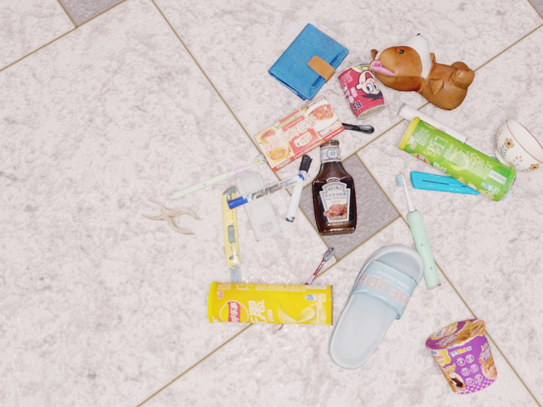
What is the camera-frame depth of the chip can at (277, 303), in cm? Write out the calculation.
Edges: (207, 302), (332, 305)
Actual size across the view ≈ 21.5 cm
Size in the image = √((332 - 207)² + (305 - 302)²) = 125 px
Focal length ≈ 580 px
Depth = focal length · actual size / size in the image = 580 · 21.5 / 125 = 99.8 cm
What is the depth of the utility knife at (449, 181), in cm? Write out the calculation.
Edges: (411, 182), (478, 192)
Actual size across the view ≈ 13.1 cm
Size in the image = √((478 - 411)² + (192 - 182)²) = 68 px
Depth = focal length · actual size / size in the image = 580 · 13.1 / 68 = 111.7 cm
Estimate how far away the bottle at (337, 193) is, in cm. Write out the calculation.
Edges: (329, 140), (337, 234)
Actual size across the view ≈ 17.7 cm
Size in the image = √((337 - 329)² + (234 - 140)²) = 94 px
Depth = focal length · actual size / size in the image = 580 · 17.7 / 94 = 109.2 cm
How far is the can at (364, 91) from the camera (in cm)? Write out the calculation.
Edges: (351, 66), (373, 115)
Actual size across the view ≈ 10.2 cm
Size in the image = √((373 - 351)² + (115 - 66)²) = 54 px
Depth = focal length · actual size / size in the image = 580 · 10.2 / 54 = 109.6 cm
